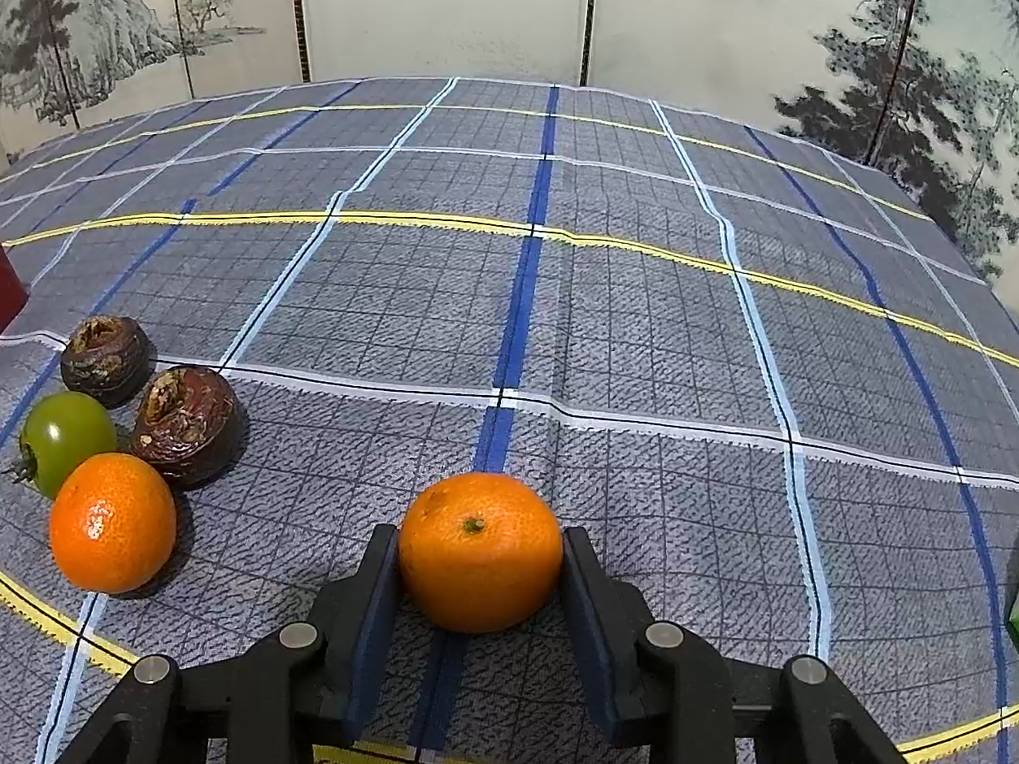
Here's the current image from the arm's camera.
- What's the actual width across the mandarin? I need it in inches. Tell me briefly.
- Around 1.4 in, I'd say.
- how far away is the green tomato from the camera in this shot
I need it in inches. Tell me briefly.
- Estimated at 4.5 in.
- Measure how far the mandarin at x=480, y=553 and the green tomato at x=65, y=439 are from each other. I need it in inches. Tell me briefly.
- Just about 5.0 in.
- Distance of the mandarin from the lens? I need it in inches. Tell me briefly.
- 3.9 in.
